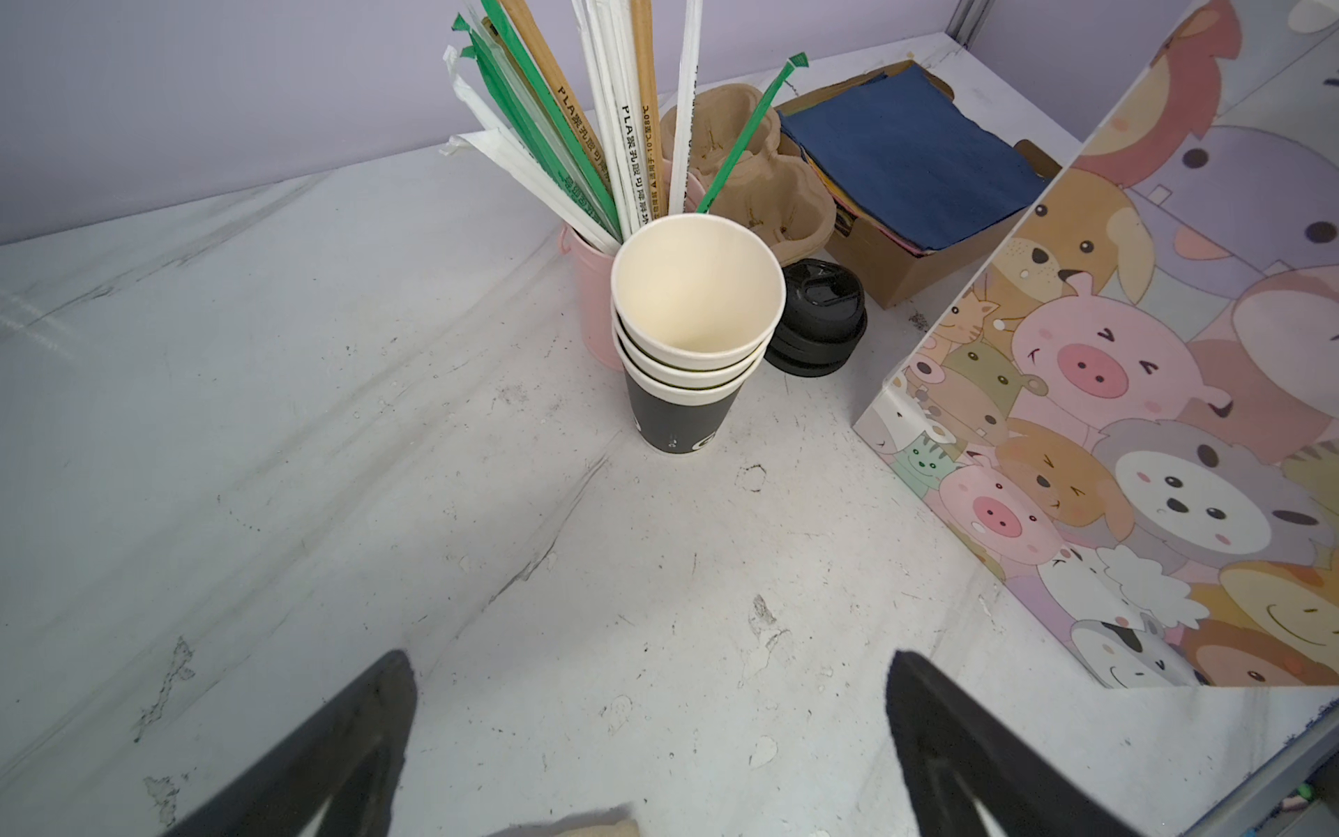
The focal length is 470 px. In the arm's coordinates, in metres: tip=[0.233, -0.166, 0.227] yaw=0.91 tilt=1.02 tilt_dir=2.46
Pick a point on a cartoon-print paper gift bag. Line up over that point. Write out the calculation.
Cartoon-print paper gift bag: at (1104, 420)
Spot straight below the gripper: (646, 707)
Error right in the image ≈ 0.203 m
Error up in the image ≈ 0.101 m
Image right, in the arm's axes = (cos(yaw), sin(yaw)) = (cos(0.91), sin(0.91)) = (0.614, 0.790)
Image up, in the arm's axes = (-sin(yaw), cos(yaw)) = (-0.790, 0.614)
Move = error right · image right + error up · image up = 0.203 · (0.614, 0.790) + 0.101 · (-0.790, 0.614) = (0.045, 0.222) m
New position = tip + move = (0.233, -0.166) + (0.045, 0.222) = (0.278, 0.056) m
Length of the move = √(0.045² + 0.222²) = 0.227 m
Lined up before the move (within 0.02 m)? 0.227 ≥ 0.02, so no
